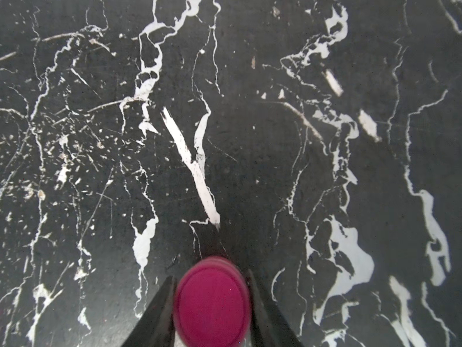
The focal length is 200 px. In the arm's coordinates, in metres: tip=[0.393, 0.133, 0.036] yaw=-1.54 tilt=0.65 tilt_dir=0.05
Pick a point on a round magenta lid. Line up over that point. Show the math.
Round magenta lid: at (213, 302)
Where the gripper would land: (214, 286)
Offset right in the image ≈ 0.000 m
Offset up in the image ≈ -0.001 m
Image right, in the arm's axes = (cos(yaw), sin(yaw)) = (cos(-1.54), sin(-1.54)) = (0.031, -1.000)
Image up, in the arm's axes = (-sin(yaw), cos(yaw)) = (1.000, 0.031)
Move = offset right × image right + offset up × image up = 0.000 × (0.031, -1.000) + (-0.001) × (1.000, 0.031) = (-0.001, 0.000) m
Goal = tip + move = (0.393, 0.133) + (-0.001, 0.000) = (0.392, 0.133) m
Length of the move = √((-0.001)² + 0.000²) = 0.001 m
Lined up already (within 0.02 m)? 0.001 < 0.02, so yes
